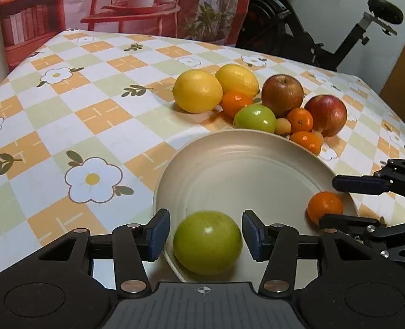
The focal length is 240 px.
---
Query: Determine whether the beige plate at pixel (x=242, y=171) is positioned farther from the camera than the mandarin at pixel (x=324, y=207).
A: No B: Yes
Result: B
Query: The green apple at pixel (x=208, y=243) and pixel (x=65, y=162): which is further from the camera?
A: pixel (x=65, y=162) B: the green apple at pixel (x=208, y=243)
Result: A
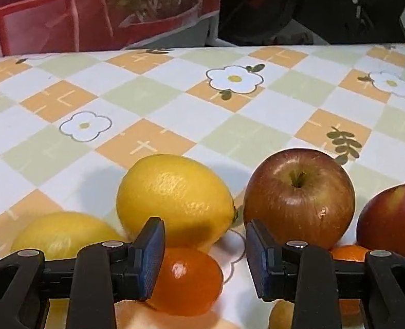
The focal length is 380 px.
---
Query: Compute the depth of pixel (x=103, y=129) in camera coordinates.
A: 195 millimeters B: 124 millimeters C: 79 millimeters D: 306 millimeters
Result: D
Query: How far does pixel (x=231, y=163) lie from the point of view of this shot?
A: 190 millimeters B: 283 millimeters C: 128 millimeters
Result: B
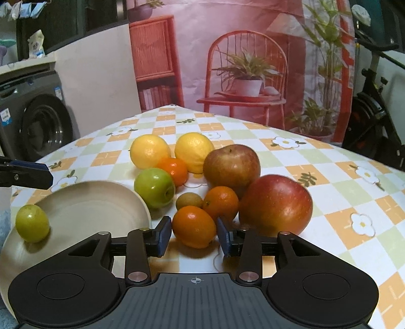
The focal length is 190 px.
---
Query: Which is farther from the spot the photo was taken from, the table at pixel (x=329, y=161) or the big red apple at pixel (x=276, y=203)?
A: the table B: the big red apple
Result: A
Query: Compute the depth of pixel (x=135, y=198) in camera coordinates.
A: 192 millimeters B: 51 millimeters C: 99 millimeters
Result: A
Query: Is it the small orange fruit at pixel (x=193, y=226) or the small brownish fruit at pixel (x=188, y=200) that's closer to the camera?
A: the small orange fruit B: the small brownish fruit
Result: A
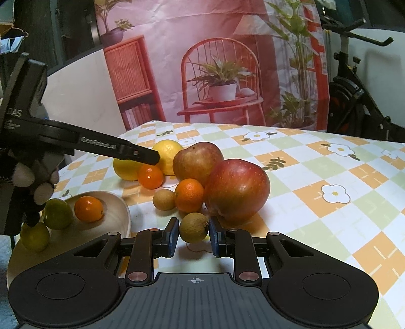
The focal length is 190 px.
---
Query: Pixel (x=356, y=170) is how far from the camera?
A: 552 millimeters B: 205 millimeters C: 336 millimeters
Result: B
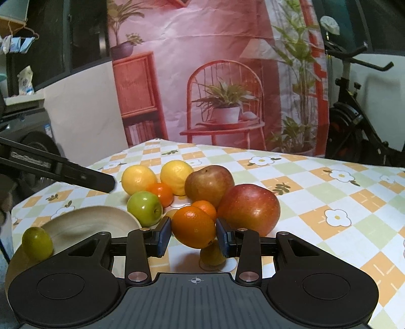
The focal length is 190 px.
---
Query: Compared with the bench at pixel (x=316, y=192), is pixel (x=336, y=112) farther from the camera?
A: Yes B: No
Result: A
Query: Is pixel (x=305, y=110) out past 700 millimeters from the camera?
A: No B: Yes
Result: B
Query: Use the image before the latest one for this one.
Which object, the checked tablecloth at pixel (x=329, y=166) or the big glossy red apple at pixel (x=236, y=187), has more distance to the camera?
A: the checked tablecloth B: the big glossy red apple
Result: A
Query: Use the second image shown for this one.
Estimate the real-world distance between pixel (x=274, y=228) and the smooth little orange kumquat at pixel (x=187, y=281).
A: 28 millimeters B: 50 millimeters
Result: B
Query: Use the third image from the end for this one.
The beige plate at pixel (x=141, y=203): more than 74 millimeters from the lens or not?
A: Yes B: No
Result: A
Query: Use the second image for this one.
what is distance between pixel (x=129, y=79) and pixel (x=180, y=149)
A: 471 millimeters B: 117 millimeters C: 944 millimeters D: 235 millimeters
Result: B
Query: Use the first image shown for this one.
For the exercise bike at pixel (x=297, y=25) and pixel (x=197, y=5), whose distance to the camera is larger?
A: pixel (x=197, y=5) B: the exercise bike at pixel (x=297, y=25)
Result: B
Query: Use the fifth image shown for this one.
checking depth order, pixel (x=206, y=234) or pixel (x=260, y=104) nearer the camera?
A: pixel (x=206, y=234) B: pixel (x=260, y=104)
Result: A
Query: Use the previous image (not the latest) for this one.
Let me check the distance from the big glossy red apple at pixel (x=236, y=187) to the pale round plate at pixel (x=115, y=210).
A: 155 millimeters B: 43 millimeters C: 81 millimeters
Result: A
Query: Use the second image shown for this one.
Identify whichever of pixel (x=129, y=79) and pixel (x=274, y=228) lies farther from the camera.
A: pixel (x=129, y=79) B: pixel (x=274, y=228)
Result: A
